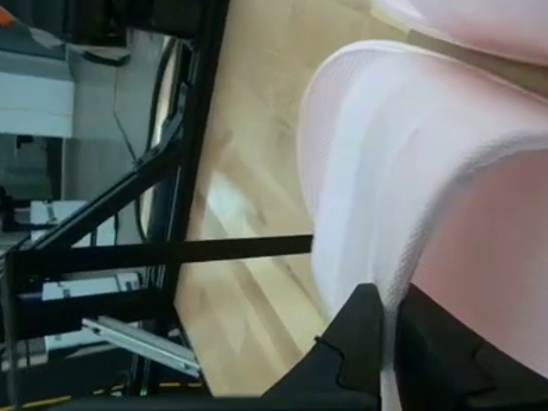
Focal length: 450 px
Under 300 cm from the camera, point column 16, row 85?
no
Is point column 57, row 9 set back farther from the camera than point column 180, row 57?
no
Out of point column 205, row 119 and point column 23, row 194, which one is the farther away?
point column 23, row 194
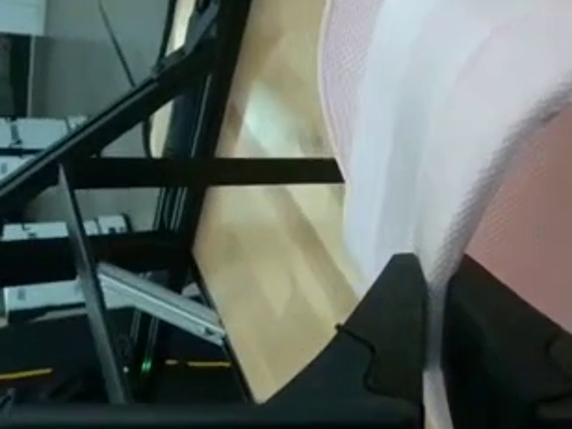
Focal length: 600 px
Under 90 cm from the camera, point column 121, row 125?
yes
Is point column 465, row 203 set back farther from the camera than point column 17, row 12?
no
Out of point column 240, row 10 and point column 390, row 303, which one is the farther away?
point column 240, row 10
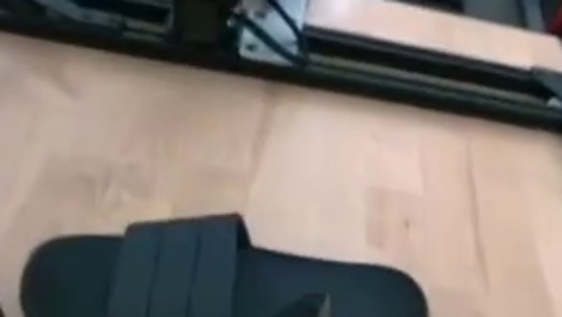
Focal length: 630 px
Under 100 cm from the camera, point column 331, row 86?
yes
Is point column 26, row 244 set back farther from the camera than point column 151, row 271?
yes
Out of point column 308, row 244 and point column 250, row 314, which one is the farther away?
point column 308, row 244
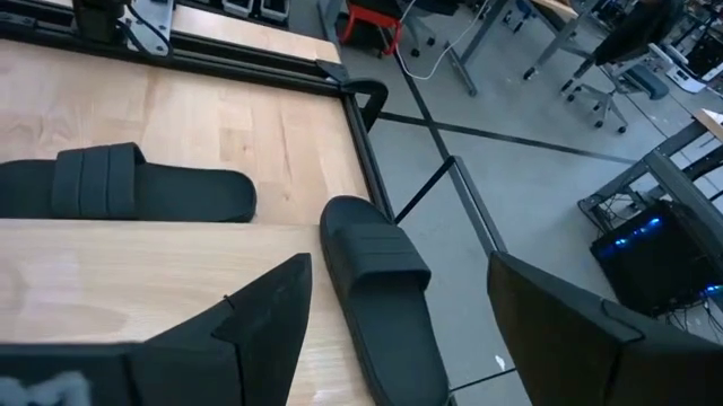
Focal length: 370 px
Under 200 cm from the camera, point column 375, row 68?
no
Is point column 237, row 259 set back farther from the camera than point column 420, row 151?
no
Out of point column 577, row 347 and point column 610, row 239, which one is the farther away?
point column 610, row 239
